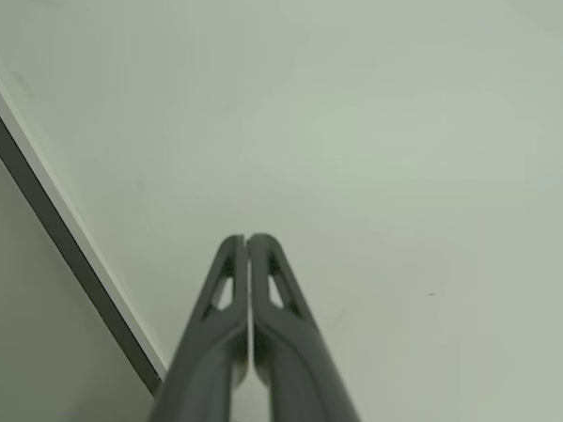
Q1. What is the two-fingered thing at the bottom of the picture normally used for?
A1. Gripping and picking things up

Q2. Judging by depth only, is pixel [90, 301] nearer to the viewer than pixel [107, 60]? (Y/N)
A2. N

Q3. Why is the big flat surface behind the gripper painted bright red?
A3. It isn't red; it's a pale greenish white.

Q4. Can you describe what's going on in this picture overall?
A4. A grey two-fingered gripper points into the view from the bottom, with its fingertips close together. Behind it is a large, plain, pale surface with a few faint marks. On the left, a dark diagonal strip with a light edge separates it from a duller grey-green area.

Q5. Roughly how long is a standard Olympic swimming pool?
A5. 50 metres

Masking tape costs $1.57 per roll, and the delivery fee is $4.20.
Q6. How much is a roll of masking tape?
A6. $1.57 per roll

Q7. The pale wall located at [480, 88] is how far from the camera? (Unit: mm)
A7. approx. 619 millimetres

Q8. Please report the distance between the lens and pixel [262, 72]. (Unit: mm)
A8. approx. 611 millimetres

